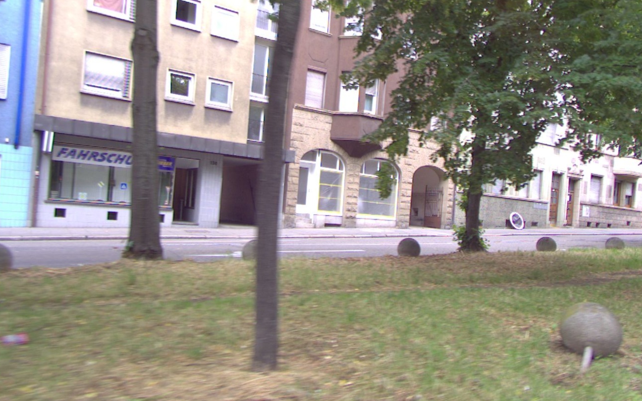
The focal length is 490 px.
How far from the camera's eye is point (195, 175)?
1854cm

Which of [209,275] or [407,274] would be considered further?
[407,274]

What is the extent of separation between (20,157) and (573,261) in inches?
612

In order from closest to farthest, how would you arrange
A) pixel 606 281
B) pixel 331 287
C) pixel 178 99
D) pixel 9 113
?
pixel 331 287 → pixel 606 281 → pixel 9 113 → pixel 178 99

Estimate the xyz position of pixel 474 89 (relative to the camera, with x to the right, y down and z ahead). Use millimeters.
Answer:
(2769, -1930, 8928)

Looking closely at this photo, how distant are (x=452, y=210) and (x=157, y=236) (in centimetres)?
2007

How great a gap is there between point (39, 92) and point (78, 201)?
350cm

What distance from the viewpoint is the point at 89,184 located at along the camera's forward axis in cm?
1708

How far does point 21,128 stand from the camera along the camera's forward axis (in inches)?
591

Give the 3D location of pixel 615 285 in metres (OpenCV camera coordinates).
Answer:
(4.44, 1.24, 7.49)

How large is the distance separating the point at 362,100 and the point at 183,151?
8.06 metres

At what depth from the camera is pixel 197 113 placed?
18.1 metres

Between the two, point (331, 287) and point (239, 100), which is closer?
point (331, 287)

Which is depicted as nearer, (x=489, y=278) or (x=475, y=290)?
(x=475, y=290)

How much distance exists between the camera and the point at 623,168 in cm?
3300

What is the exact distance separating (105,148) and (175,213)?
4.17 metres

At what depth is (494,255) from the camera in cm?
1009

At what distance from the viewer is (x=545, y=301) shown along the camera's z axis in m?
5.93

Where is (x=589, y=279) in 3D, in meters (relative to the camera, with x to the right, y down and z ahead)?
(4.29, 1.22, 7.92)

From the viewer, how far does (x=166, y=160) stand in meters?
17.6

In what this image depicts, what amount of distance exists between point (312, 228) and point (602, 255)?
10.5 m

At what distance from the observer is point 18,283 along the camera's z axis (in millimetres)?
5408

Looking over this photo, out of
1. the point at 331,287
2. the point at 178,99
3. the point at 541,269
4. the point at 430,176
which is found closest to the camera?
the point at 331,287
